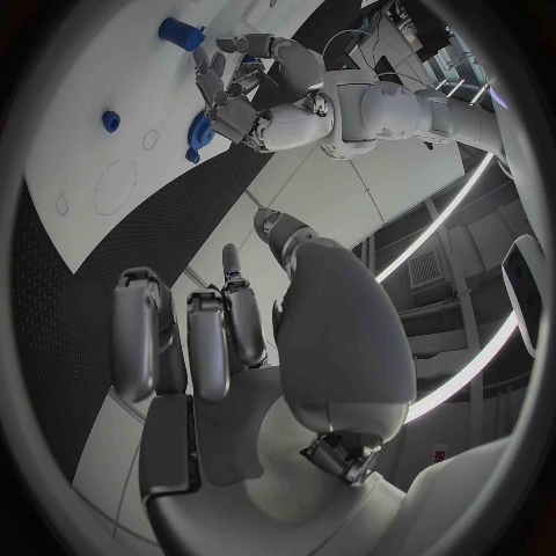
1. What's the distance to the point at (x=269, y=184) from the camera position in cm? Roughly is fine. Leave out the unit.
126
2. Distance from the point at (x=327, y=192) to the point at (x=269, y=184) in cm? Roughly is fine. Leave out the unit.
52
3. Does the point at (x=341, y=229) lie farther from the camera than the point at (x=192, y=216)? (Y/N)
Y
4. is the camera less than 80 cm away from the point at (x=327, y=192)
(Y/N)
N
5. How far apart, point to point, are the point at (x=352, y=220) and the point at (x=317, y=180) in cm? Roughly is fine. Leave out the unit.
46
6. Estimate depth: the point at (x=378, y=202). (in cm) Roughly is fine. Leave out the unit.
122
